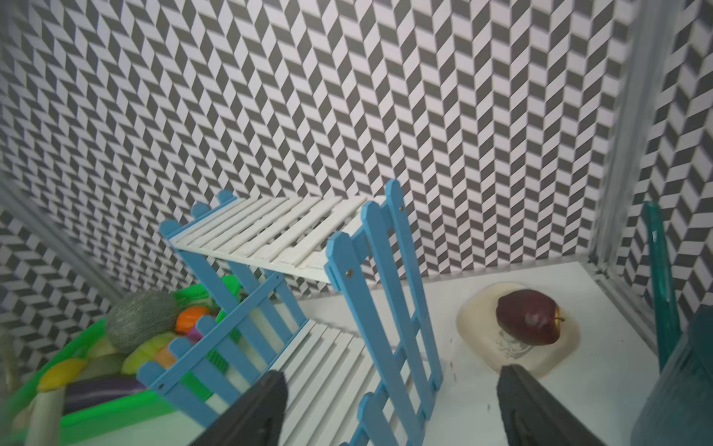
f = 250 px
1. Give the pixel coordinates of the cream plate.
(482,347)
